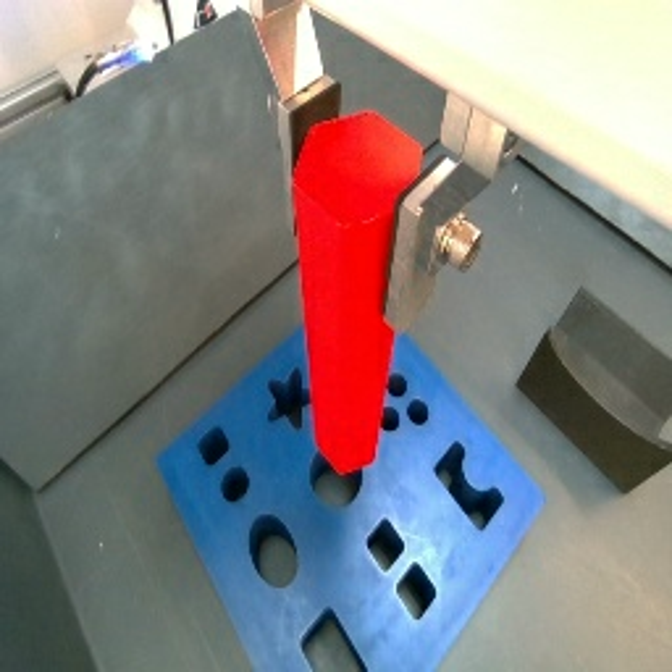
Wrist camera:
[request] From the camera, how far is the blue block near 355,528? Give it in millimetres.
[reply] 319 millimetres
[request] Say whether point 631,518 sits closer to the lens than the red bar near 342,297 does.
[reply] No
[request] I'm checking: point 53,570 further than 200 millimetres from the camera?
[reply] Yes
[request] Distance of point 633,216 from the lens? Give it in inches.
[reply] 20.4 inches
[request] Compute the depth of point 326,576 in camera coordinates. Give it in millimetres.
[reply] 305 millimetres
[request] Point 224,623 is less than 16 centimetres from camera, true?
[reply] No
